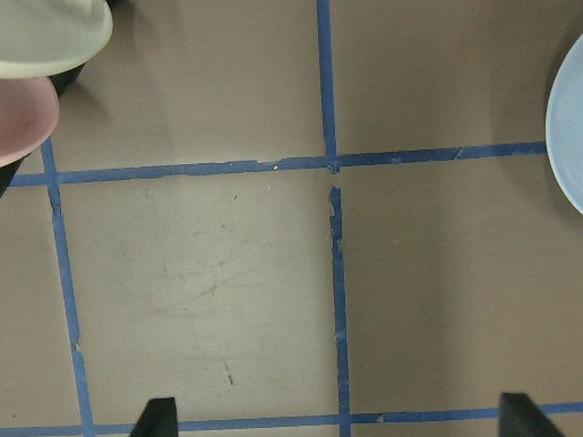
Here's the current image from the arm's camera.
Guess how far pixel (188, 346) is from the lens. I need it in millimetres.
478mm
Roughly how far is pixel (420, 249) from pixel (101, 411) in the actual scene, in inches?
13.1in
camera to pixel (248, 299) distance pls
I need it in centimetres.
46.8cm
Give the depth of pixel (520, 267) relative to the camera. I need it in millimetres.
456mm
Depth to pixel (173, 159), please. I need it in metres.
0.446m
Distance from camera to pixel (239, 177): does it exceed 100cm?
no
